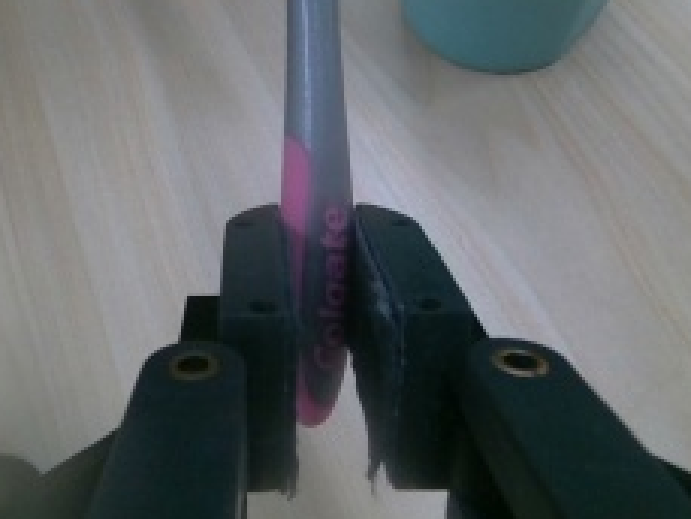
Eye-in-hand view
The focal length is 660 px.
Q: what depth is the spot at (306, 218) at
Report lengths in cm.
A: About 8.5 cm.
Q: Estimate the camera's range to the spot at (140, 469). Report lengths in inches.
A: About 2.1 in.
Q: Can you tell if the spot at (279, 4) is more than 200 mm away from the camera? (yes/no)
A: Yes.
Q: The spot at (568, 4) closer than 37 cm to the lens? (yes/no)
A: Yes.
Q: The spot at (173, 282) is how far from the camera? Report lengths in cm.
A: About 20.7 cm.
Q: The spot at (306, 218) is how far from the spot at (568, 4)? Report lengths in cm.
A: About 16.0 cm.
